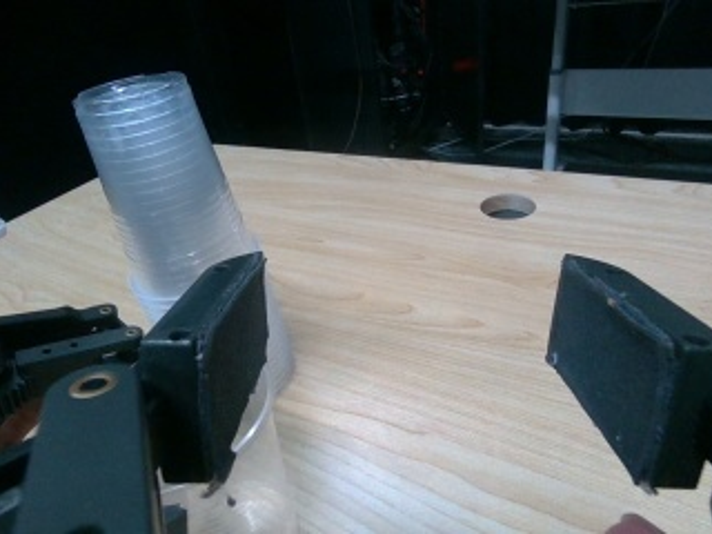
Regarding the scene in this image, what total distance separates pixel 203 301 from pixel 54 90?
1275 millimetres

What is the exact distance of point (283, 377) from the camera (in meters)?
0.296

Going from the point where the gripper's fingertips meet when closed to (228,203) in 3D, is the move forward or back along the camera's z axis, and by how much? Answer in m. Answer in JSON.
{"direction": "forward", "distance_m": 0.128}

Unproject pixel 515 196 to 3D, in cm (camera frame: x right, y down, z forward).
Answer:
(15.4, -6.8, 46.6)

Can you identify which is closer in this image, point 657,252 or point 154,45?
point 657,252

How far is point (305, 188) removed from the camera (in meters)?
0.549

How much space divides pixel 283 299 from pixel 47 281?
0.243 meters

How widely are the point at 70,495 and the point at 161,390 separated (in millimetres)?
22

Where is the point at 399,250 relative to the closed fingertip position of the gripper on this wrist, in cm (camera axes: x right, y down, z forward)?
(2.7, -2.1, 30.1)

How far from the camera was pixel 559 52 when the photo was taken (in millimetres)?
1497

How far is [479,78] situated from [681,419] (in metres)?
1.704

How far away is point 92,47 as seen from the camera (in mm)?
1162

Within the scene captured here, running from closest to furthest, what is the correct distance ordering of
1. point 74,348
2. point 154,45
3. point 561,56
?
point 74,348
point 154,45
point 561,56

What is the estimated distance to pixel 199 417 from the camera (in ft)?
0.238

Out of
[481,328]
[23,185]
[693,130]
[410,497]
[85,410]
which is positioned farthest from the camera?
[693,130]

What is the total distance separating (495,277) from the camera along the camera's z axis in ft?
1.193

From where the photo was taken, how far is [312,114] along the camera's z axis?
166.3 cm

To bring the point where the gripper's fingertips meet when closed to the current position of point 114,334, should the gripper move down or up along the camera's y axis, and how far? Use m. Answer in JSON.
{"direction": "down", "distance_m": 0.023}

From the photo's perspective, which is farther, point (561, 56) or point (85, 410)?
point (561, 56)

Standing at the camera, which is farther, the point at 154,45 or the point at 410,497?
the point at 154,45

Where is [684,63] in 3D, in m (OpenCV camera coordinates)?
(1.104, -0.685, 1.599)

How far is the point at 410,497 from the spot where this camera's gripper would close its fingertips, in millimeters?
159

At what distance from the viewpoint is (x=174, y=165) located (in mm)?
213

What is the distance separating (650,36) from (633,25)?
71 millimetres

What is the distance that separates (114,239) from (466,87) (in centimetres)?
159.7

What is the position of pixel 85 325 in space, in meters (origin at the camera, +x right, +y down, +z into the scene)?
(-0.118, 0.026, 0.213)

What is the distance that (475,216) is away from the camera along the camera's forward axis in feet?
1.452
